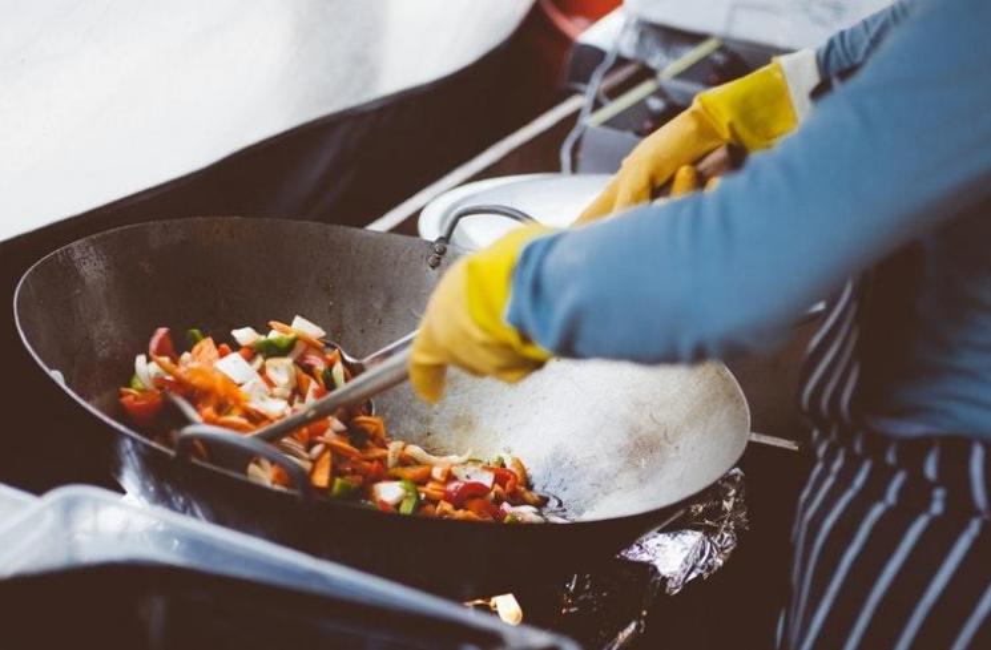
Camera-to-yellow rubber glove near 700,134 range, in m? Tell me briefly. Close to 1.113 metres.
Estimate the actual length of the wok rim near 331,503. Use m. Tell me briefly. I make the wok rim near 331,503 about 0.457 metres.
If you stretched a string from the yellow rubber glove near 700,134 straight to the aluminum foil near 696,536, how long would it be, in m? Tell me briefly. About 0.320 metres apart.
